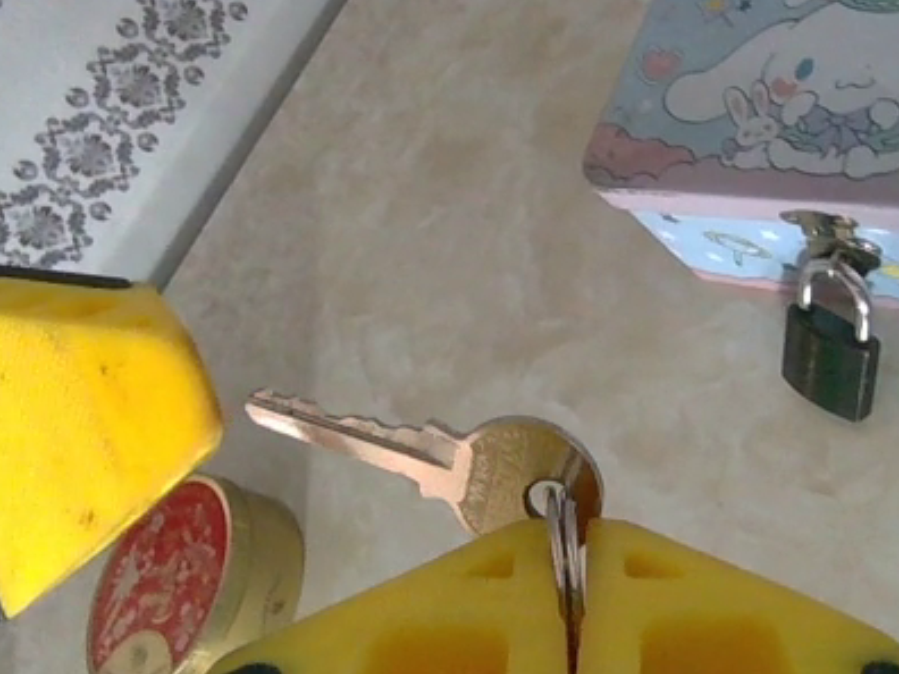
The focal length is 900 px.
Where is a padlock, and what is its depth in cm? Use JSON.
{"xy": [832, 343], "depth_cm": 27.1}
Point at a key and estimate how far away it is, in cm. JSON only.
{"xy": [425, 452], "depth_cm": 10.2}
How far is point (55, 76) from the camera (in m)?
0.60
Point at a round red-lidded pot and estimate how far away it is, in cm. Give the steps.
Location: (171, 588)
Edges: (87, 654), (291, 513)
Span in the image = sqrt((291 - 87)^2 + (654 - 513)^2) = 248 px
Real span ≈ 10.4 cm
Depth = focal length * real span / span in the image = 900 * 10.4 / 248 = 37.7 cm
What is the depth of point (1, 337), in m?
0.14
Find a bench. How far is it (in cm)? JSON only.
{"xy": [511, 135], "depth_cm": 46.5}
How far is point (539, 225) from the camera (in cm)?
41.8
